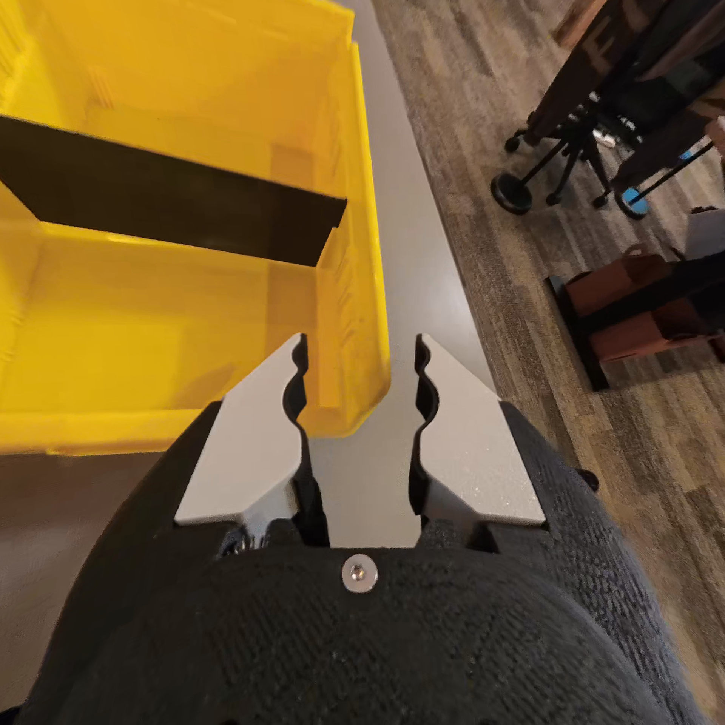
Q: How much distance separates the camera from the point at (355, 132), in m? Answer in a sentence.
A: The estimated depth of the point at (355, 132) from the camera is 0.19 m.
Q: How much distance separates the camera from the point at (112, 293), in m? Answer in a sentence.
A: The estimated depth of the point at (112, 293) from the camera is 0.21 m.
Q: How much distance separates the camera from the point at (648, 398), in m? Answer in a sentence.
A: The estimated depth of the point at (648, 398) from the camera is 1.41 m.
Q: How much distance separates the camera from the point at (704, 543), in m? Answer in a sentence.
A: The estimated depth of the point at (704, 543) from the camera is 1.22 m.
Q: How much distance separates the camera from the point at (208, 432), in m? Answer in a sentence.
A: The estimated depth of the point at (208, 432) from the camera is 0.08 m.
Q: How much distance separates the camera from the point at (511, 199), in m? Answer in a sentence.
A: The estimated depth of the point at (511, 199) from the camera is 1.52 m.
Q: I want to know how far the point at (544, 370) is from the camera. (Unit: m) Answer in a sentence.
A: In camera coordinates, the point at (544, 370) has a depth of 1.28 m.
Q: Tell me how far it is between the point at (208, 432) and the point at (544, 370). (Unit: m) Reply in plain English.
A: Straight-line distance, the point at (208, 432) to the point at (544, 370): 1.45 m.
